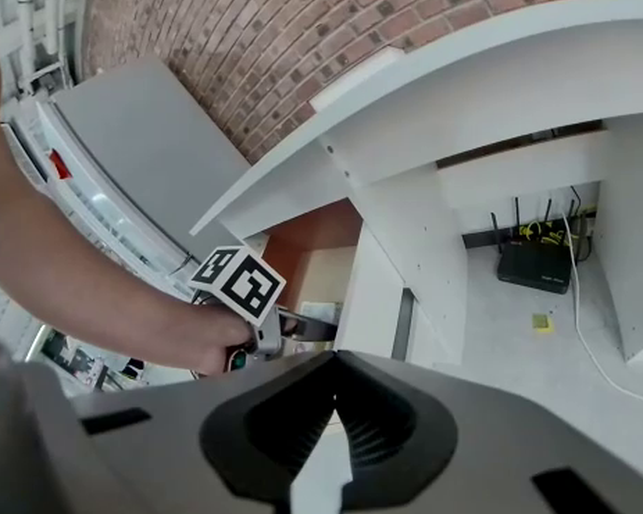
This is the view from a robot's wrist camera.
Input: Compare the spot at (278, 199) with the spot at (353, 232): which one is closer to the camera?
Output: The spot at (278, 199).
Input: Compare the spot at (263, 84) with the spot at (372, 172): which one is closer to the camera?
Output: The spot at (372, 172).
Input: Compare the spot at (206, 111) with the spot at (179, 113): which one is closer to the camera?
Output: The spot at (179, 113).
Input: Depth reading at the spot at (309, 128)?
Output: 127 mm.
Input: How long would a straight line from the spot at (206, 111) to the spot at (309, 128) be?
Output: 1120 mm.
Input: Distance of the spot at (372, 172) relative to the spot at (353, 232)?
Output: 176 mm.
